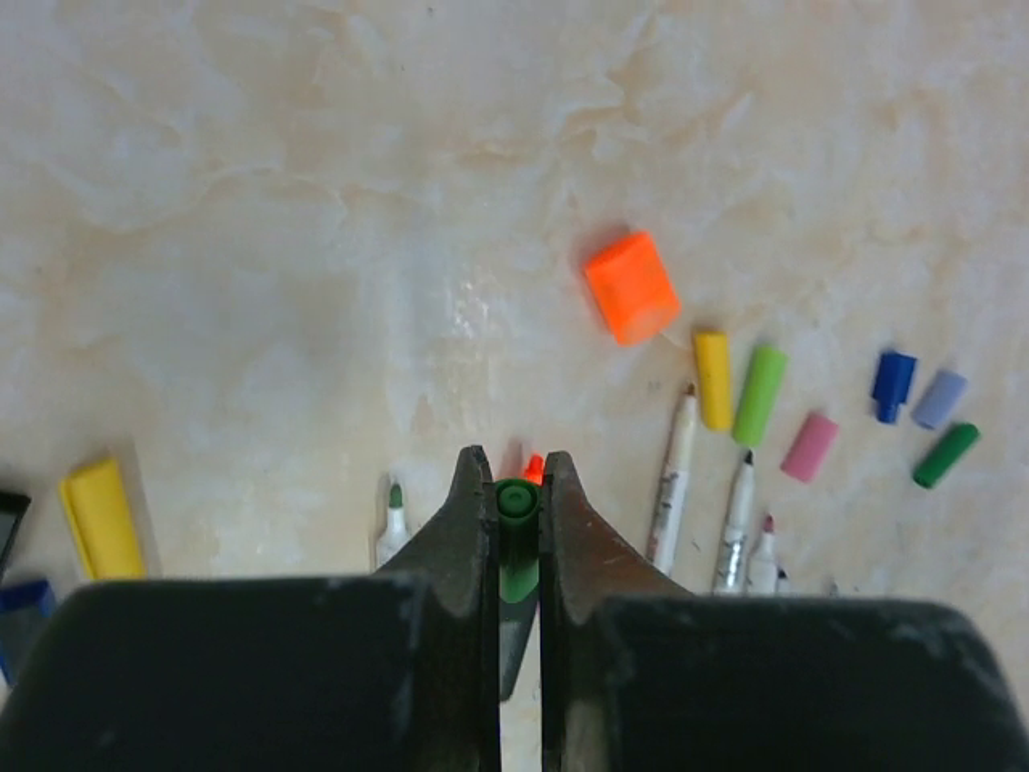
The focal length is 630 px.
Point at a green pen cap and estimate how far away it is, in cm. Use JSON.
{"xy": [962, 435], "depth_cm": 33.5}
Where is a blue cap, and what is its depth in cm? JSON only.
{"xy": [938, 402], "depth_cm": 31.8}
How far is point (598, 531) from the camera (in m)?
0.095
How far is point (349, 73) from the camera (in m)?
0.167
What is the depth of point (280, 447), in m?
0.186
